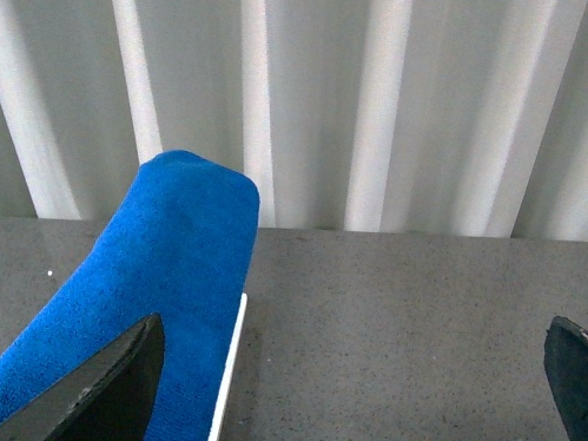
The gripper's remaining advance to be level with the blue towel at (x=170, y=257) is 8.1 in.
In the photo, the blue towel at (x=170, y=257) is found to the left of the gripper.
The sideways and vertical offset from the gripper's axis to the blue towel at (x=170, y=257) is 4.2 in to the left and 4.4 in down.
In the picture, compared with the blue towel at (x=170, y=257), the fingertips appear lower.
